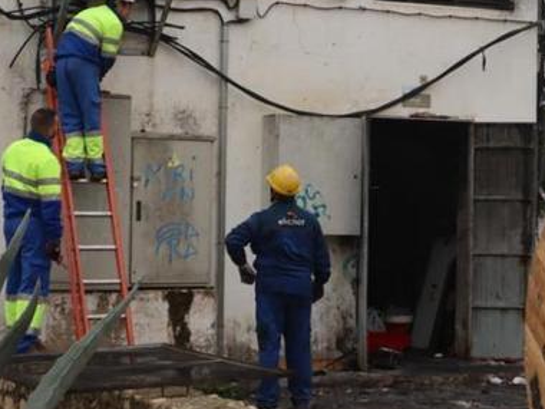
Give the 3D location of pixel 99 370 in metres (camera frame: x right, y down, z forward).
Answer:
(-1.01, 0.97, 8.59)

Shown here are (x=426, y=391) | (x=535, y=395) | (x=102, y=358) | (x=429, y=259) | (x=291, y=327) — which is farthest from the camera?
(x=429, y=259)

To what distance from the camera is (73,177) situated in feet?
38.7

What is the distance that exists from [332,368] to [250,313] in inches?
38.7

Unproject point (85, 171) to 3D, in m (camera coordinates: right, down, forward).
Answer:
(-1.50, -0.27, 11.79)

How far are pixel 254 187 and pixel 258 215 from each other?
311 centimetres

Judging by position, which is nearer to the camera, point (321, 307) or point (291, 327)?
point (291, 327)

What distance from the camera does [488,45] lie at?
48.4 ft

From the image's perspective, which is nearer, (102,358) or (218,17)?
(102,358)

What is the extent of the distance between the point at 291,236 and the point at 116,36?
2296mm

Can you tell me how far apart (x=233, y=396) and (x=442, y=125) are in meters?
4.91

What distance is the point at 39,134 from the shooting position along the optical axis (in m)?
11.2

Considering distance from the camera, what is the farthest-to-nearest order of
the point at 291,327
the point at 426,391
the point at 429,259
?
the point at 429,259
the point at 426,391
the point at 291,327

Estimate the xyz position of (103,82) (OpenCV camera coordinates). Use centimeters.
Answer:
(-154, -112, 1342)

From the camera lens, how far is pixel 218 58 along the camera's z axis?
45.8ft

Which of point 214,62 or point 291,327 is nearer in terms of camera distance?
point 291,327

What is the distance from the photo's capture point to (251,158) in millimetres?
14073

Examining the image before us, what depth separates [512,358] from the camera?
14.6 metres

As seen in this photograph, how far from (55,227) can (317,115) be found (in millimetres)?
4022

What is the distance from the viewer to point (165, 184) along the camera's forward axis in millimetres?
13668

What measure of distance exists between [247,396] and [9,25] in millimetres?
4154

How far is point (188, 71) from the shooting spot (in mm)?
13779

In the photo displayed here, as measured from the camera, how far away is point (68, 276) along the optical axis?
13047 millimetres
